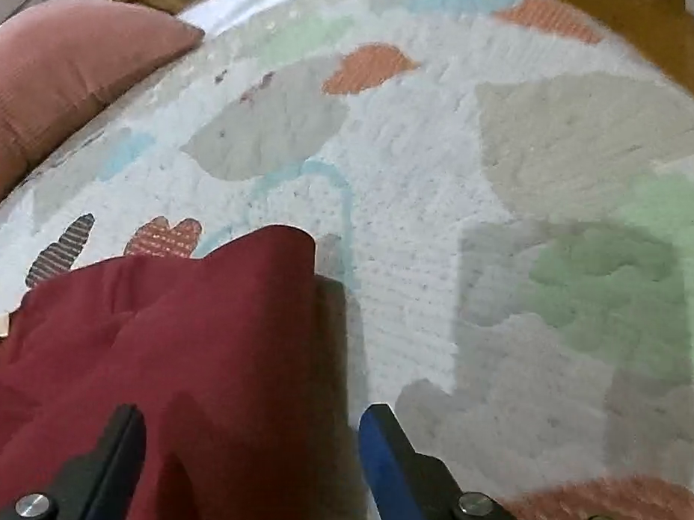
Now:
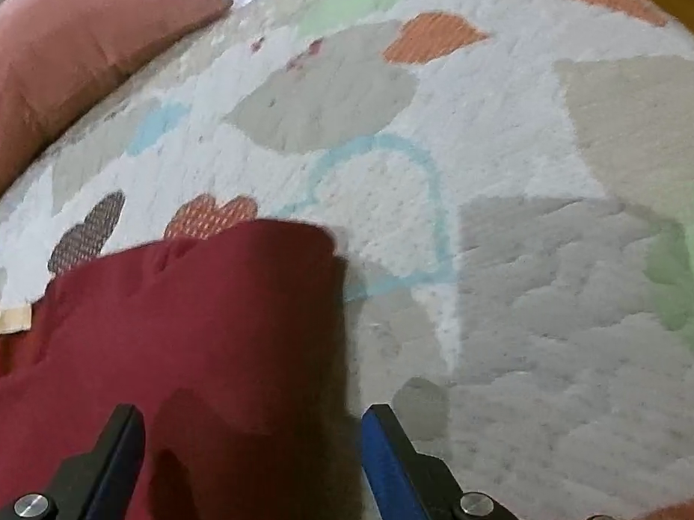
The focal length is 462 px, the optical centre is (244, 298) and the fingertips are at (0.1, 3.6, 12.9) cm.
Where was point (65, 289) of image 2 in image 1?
[40, 300]
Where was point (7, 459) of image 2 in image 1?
out of view
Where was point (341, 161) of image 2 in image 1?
[272, 186]
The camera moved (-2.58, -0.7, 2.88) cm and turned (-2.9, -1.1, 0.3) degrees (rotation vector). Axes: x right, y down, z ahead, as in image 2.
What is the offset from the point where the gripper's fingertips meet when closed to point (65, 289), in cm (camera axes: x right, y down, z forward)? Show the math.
Same point in image 1: (40, 300)
Lens distortion: too large to triangulate
Depth ≈ 26.7 cm
Right of the camera ≈ -10.9 cm
Down from the camera ≈ -0.5 cm
Offset = (right, down, depth) - fingertips = (-10.9, -0.5, 26.7) - (0.1, 3.6, 12.9) = (-11.0, -4.1, 13.8) cm
Is that point where the fingertips would close? no
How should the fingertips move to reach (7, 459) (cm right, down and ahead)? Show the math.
Same point in image 1: out of view, so can't triangulate
Depth ≈ 19.1 cm
Right of the camera ≈ -11.4 cm
Down from the camera ≈ 7.8 cm
Offset = (right, down, depth) - fingertips = (-11.4, 7.8, 19.1) - (0.1, 3.6, 12.9) = (-11.5, 4.2, 6.2) cm
Is that point where the fingertips would close? no
